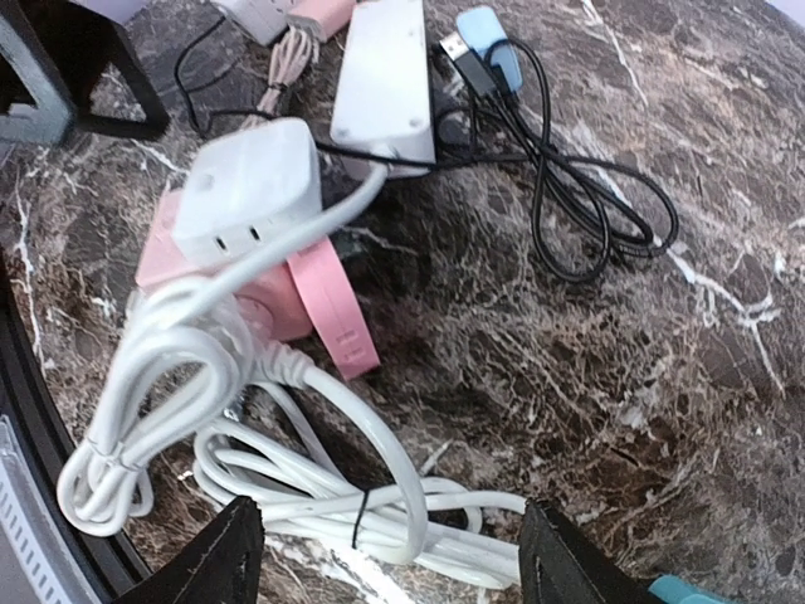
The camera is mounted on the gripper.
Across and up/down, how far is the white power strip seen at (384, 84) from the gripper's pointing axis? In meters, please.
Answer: left 0.005, up 0.102
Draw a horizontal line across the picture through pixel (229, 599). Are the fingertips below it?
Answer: no
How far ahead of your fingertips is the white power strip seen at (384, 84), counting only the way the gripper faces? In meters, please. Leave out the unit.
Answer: 0.180
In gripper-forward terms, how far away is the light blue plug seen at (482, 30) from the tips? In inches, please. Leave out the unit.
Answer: 8.0
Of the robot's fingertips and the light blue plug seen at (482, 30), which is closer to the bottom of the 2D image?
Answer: the robot's fingertips
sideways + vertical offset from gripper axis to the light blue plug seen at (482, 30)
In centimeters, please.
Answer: right 5.3, up 13.9
